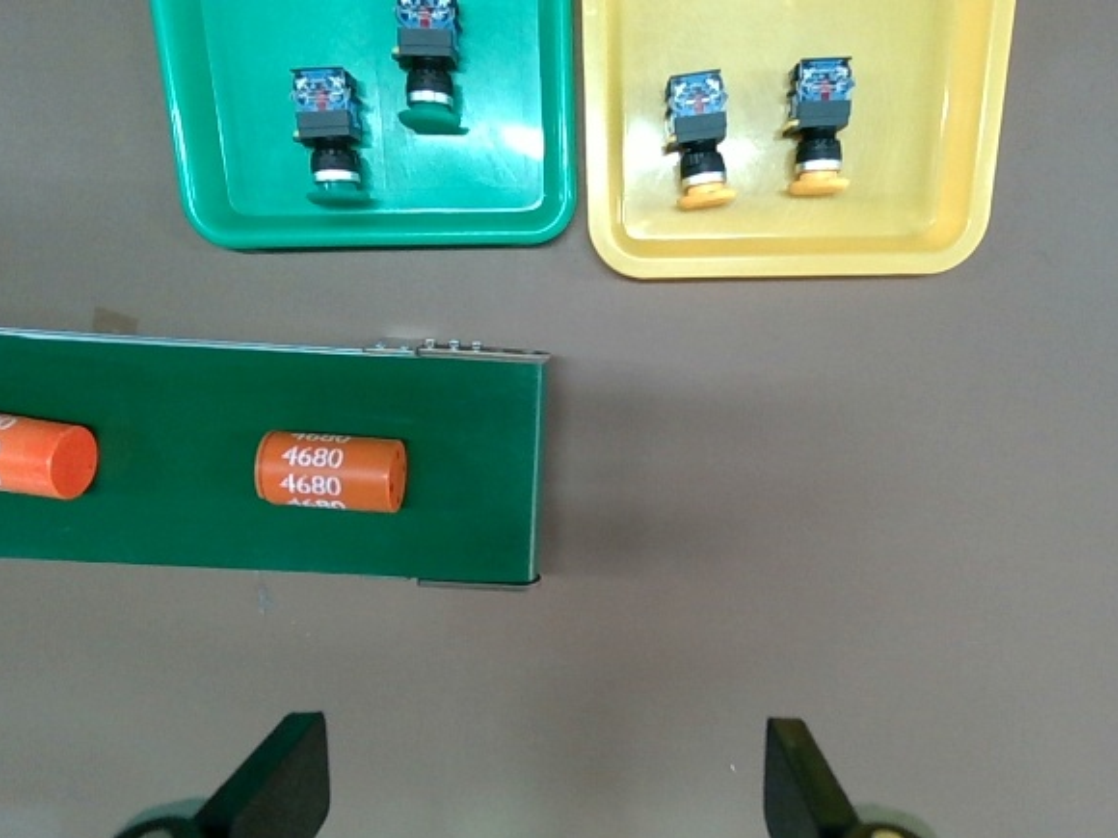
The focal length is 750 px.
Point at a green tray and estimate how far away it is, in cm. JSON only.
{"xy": [496, 183], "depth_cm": 49.9}
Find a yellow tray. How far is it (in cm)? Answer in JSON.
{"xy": [930, 66], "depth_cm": 48.4}
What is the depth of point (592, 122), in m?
0.471
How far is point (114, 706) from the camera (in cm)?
60.1
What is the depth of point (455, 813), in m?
0.639
